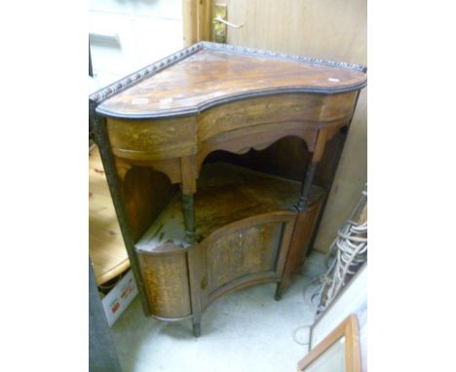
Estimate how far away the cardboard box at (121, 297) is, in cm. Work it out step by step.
Opposite edges: (131, 269), (109, 325)
Actual span ≈ 26.3 cm
Span in the image = √((131 - 109)² + (325 - 269)²) = 60 px
Focal length ≈ 320 px
Distance from the camera = focal length × actual span / span in the image = 320 × 26.3 / 60 = 140.3 cm
